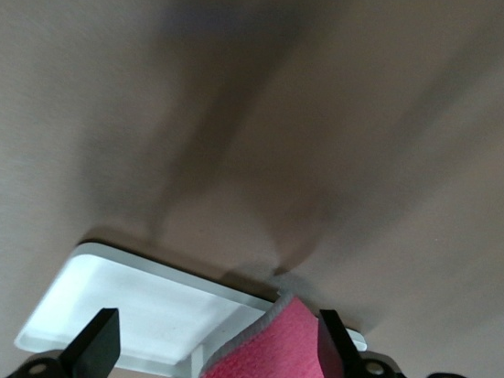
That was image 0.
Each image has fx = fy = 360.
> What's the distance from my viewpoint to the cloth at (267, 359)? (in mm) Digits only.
191
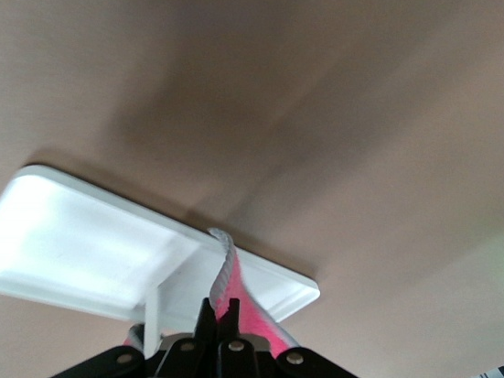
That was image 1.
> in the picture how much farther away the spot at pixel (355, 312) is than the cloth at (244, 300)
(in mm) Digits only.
199
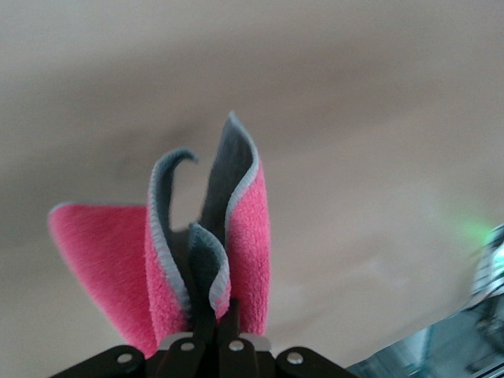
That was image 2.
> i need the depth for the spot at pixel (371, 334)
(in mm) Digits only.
864
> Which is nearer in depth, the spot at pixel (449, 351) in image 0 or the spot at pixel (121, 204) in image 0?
spot at pixel (121, 204) in image 0
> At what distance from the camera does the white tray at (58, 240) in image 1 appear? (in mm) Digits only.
205
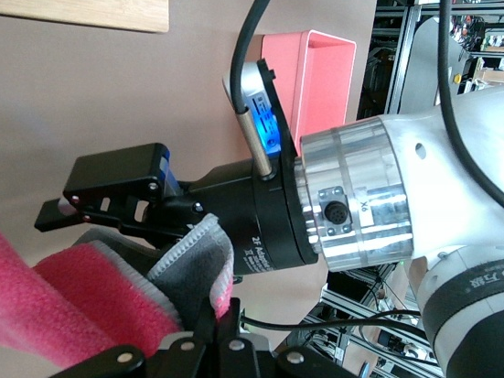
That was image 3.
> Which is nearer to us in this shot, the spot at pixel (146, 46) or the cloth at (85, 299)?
cloth at (85, 299)
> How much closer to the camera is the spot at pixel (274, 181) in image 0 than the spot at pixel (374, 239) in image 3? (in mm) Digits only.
34
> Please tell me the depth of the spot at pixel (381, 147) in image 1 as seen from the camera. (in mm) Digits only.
211
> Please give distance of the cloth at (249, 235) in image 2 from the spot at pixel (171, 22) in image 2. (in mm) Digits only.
299
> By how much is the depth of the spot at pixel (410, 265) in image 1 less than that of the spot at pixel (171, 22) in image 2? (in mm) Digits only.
66
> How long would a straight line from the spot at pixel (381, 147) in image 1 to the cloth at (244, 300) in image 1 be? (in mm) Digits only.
119
